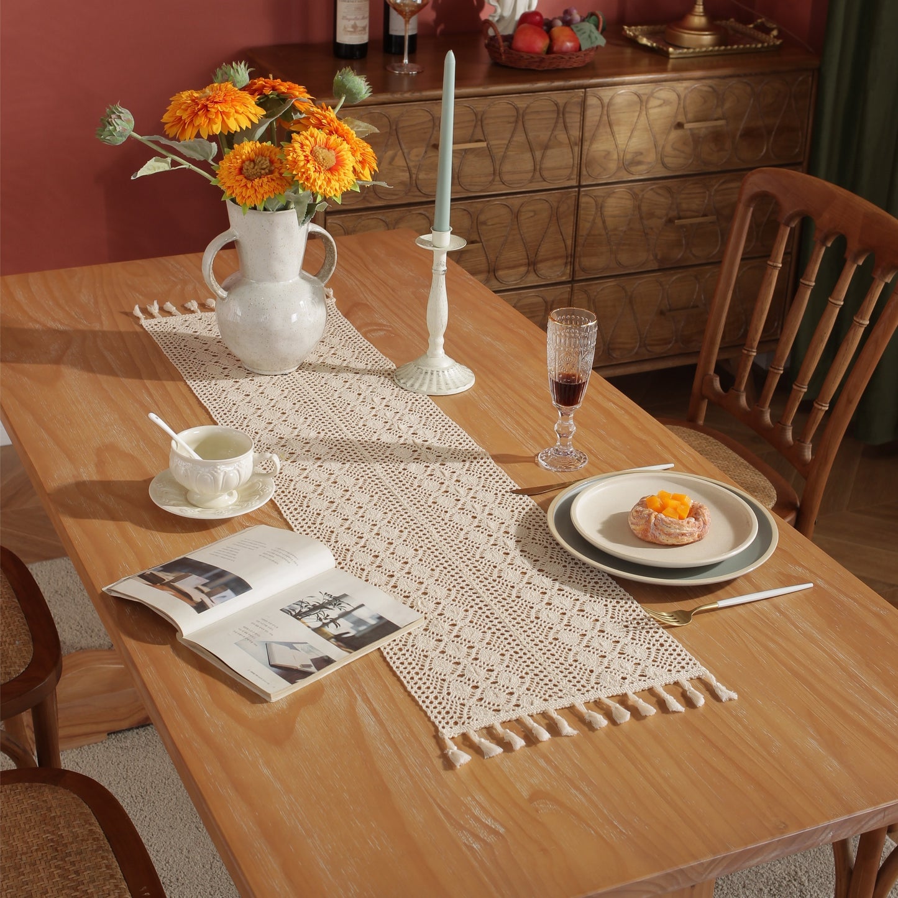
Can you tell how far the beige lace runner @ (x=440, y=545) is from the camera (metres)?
2.13 m.
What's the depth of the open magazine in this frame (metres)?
2.00 m.
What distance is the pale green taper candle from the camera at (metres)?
2.38 m.
